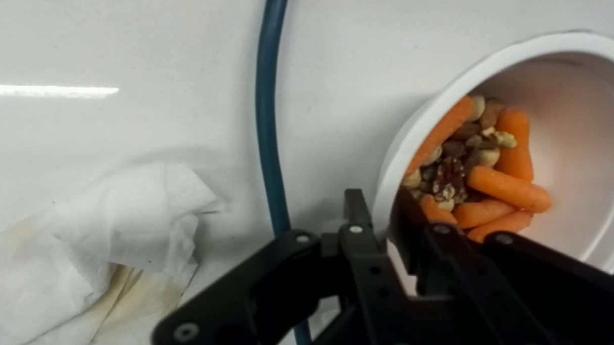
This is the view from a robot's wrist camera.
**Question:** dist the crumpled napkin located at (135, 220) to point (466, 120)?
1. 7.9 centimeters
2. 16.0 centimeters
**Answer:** 2. 16.0 centimeters

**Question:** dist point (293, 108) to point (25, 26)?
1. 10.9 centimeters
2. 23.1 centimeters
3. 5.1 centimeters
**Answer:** 1. 10.9 centimeters

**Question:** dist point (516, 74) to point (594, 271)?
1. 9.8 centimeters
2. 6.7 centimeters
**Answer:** 1. 9.8 centimeters

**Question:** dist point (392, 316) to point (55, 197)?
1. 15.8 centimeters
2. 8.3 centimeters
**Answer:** 1. 15.8 centimeters

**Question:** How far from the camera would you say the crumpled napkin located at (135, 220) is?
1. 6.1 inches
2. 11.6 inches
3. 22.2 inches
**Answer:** 1. 6.1 inches

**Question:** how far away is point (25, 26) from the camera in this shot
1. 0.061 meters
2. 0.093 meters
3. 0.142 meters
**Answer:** 3. 0.142 meters

